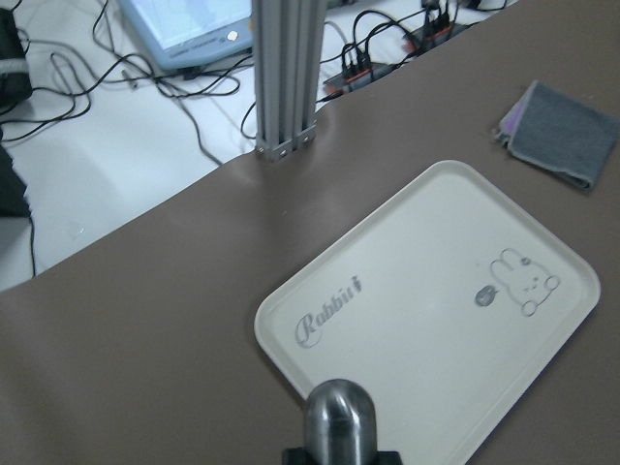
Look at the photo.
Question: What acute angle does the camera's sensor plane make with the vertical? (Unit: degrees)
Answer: 55

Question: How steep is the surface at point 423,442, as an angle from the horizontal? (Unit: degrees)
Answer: 2

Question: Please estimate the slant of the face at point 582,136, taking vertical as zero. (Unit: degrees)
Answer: 84

